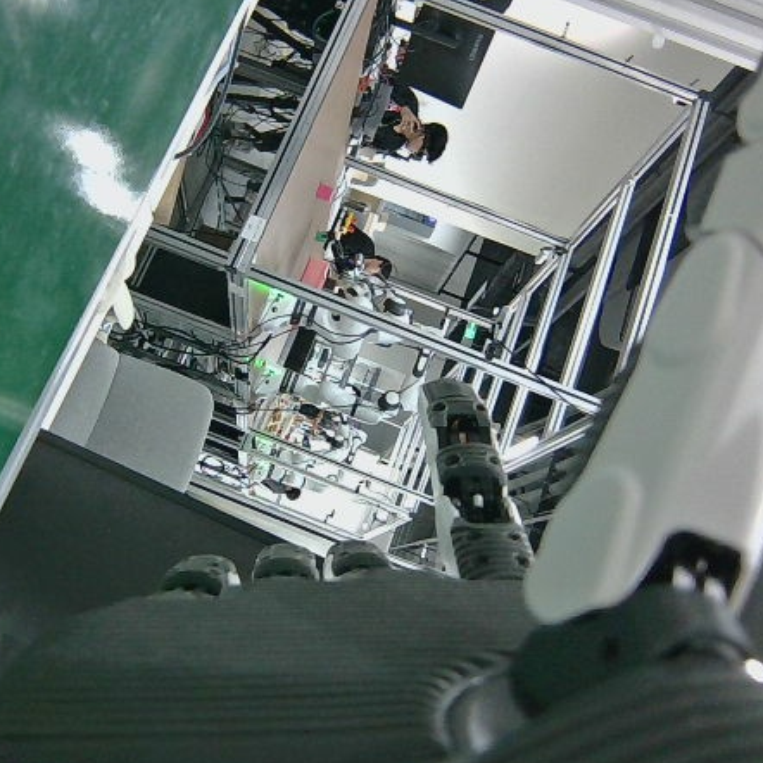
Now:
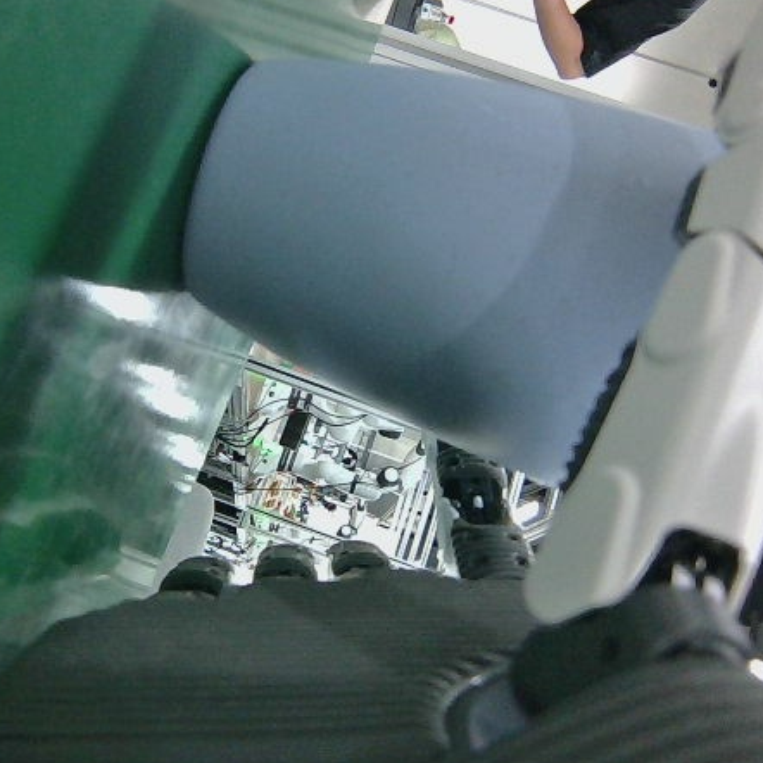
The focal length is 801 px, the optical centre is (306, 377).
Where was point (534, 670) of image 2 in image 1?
on the gripper
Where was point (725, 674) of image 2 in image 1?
on the gripper
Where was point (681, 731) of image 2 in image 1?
on the gripper
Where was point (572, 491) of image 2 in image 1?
on the gripper
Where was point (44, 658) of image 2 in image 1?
on the gripper
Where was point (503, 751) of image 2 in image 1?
on the gripper
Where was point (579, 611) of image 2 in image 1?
on the gripper
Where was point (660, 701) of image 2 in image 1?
on the gripper
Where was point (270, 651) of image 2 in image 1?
on the gripper
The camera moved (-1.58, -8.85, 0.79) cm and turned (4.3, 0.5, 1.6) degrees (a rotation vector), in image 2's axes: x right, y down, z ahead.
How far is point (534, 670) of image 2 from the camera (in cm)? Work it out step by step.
Same point in image 1: it moves with the camera, so can't triangulate
Estimated depth ≈ 7.6 cm
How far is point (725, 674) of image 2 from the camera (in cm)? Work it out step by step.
Same point in image 1: it moves with the camera, so can't triangulate
Estimated depth ≈ 6.4 cm
